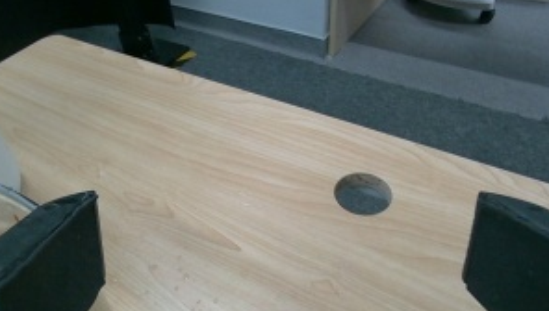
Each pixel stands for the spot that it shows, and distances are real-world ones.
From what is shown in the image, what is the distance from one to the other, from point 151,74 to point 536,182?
1.442 feet

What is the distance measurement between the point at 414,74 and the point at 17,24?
1.49 meters

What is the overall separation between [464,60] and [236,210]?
1.49 metres

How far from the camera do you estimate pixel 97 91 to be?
50.1 cm

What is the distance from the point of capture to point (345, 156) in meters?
0.40

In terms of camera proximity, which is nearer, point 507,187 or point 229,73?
point 507,187

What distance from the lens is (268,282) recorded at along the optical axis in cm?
30.4

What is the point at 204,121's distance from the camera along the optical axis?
17.62 inches

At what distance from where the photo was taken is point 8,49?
1.48m

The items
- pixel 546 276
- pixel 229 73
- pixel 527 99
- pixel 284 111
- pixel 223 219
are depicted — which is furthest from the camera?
pixel 229 73

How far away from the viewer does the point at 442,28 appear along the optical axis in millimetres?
1753

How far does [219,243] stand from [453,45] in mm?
1610

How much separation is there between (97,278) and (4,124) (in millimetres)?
479

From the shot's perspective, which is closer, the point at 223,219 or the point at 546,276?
the point at 546,276

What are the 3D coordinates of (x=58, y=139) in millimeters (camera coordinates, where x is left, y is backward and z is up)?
(242, -437, 18)

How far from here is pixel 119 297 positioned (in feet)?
0.98

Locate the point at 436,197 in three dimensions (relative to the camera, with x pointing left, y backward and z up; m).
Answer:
(-0.140, -0.358, -0.037)

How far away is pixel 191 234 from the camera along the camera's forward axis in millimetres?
338

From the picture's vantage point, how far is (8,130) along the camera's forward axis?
454 mm

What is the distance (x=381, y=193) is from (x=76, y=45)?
492mm

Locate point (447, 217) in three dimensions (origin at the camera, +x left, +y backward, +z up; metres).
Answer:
(-0.143, -0.342, -0.052)

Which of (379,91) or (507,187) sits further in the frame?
(379,91)

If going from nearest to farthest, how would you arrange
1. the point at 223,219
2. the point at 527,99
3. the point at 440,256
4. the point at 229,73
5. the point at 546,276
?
1. the point at 546,276
2. the point at 440,256
3. the point at 223,219
4. the point at 527,99
5. the point at 229,73
